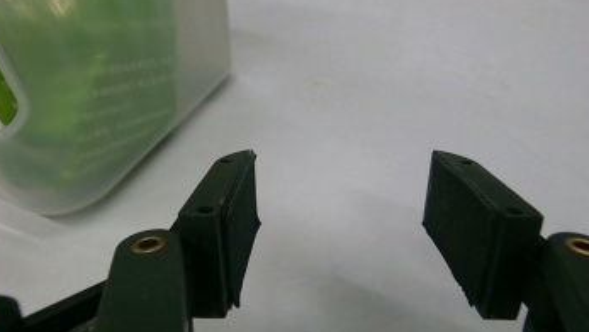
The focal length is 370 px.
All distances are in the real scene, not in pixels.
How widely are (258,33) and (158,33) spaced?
120 millimetres

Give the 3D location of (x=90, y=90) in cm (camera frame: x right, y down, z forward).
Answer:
(-6.9, -2.6, 12.8)

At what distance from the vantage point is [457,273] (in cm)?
8.6

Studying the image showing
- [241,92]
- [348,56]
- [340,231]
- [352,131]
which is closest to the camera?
[340,231]

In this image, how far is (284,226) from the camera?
0.469 feet

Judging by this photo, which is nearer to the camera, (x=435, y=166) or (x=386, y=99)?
(x=435, y=166)

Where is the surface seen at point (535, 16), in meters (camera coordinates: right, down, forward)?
(0.175, -0.109, 0.258)

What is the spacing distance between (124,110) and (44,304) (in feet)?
0.235

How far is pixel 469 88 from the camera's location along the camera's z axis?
7.84 inches

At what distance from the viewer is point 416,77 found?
0.687ft

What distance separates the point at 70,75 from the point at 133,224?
60 millimetres

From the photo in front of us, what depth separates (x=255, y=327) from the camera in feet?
0.381

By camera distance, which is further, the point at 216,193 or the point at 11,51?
the point at 11,51

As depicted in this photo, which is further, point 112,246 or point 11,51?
point 112,246

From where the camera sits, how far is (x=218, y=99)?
0.204 metres

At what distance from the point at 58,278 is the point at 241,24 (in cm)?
20.1

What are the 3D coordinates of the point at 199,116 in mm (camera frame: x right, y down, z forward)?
(-49, -26, 194)

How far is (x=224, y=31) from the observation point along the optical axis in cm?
19.2

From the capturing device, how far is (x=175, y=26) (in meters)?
0.156

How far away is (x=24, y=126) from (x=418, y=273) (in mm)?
134

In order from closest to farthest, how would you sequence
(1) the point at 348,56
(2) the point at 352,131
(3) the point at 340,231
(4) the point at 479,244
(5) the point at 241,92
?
(4) the point at 479,244 < (3) the point at 340,231 < (2) the point at 352,131 < (5) the point at 241,92 < (1) the point at 348,56

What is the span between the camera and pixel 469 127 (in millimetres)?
177
